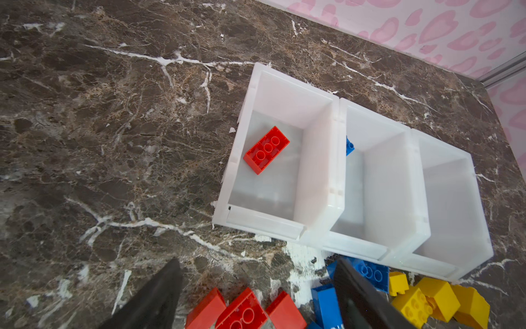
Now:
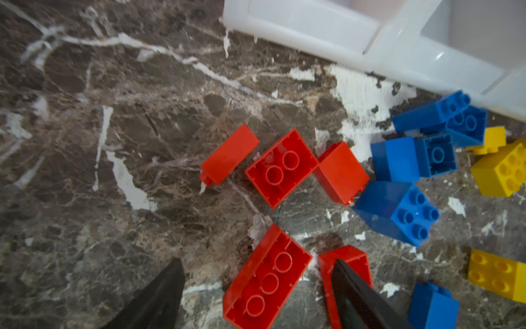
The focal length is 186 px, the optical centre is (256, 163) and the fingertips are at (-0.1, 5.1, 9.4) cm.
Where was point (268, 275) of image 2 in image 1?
out of view
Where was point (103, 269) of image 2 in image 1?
out of view
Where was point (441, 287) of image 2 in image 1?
out of view
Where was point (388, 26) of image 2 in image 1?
[309, 229]
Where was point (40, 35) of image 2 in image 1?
[96, 222]
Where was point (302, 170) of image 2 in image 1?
[256, 323]
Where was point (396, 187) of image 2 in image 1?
out of view
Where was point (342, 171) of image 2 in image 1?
[286, 320]
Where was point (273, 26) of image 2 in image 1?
[240, 226]
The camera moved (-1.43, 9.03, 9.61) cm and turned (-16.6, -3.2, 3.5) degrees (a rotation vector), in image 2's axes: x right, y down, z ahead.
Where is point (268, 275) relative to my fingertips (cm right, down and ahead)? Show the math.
Same point in image 1: out of view, so can't triangulate
Depth ≈ 12.8 cm
Right of the camera ≈ 0.8 cm
Down from the camera ≈ 7.2 cm
Offset = (right, down, depth) - fingertips = (0.8, 7.2, 12.8) - (-0.1, 5.1, 9.4) = (0.9, 2.1, 3.4) cm
Would closing now pinch that exact spot? no
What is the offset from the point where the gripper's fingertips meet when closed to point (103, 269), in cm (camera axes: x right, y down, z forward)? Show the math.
Same point in image 1: out of view, so can't triangulate
Depth ≈ 12.6 cm
Right of the camera ≈ -10.4 cm
Down from the camera ≈ 6.7 cm
Offset = (right, down, depth) - fingertips = (-10.4, 6.7, 12.6) - (-0.1, 5.1, 9.4) = (-10.3, 1.6, 3.2) cm
Would closing now pinch that exact spot? no
